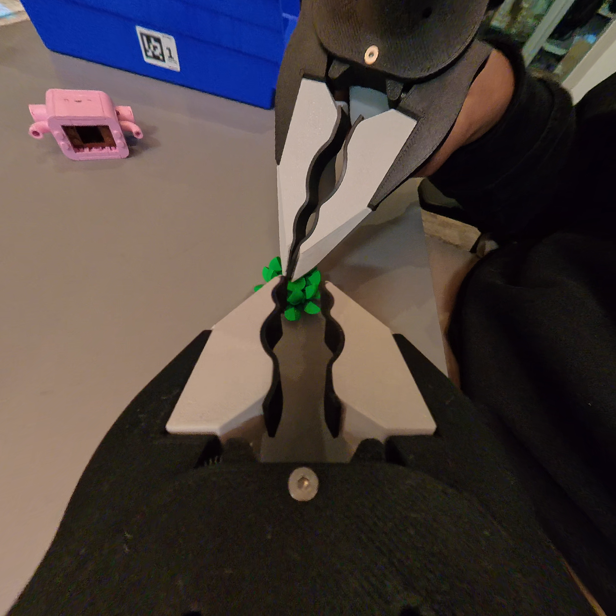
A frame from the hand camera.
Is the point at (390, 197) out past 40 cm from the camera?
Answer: no
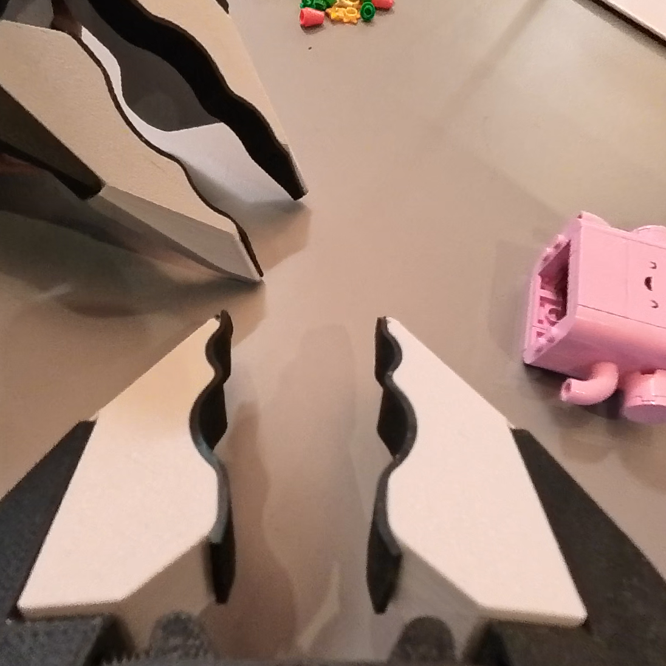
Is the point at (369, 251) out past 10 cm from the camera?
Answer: yes
